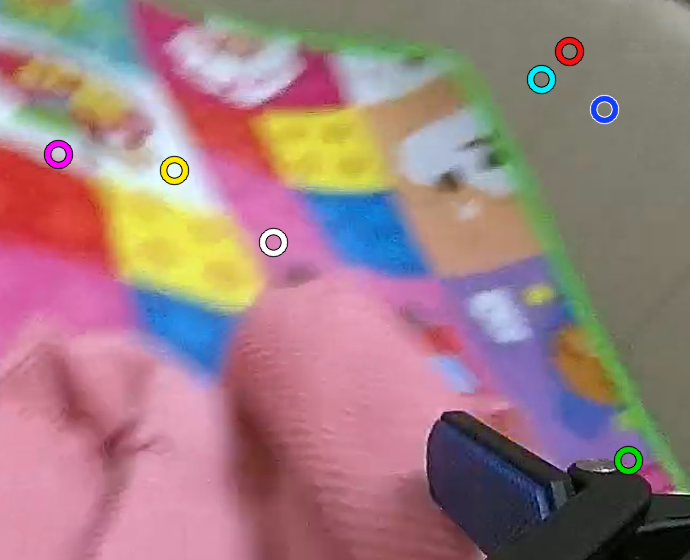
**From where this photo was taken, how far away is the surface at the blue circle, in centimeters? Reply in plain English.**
The depth is 63.7 centimetres.

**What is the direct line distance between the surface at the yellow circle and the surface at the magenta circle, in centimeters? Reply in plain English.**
Just about 10.0 centimetres.

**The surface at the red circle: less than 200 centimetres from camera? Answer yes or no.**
Yes.

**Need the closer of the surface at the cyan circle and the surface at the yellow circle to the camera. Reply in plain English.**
The surface at the yellow circle.

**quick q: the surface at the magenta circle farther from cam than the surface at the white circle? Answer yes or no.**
No.

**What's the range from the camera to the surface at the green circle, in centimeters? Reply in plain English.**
53.2 centimetres from the camera.

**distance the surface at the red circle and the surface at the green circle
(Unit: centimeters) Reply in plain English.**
Just about 34.6 centimetres.

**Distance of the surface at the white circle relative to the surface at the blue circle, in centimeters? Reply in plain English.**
Estimated: 31.9 centimetres.

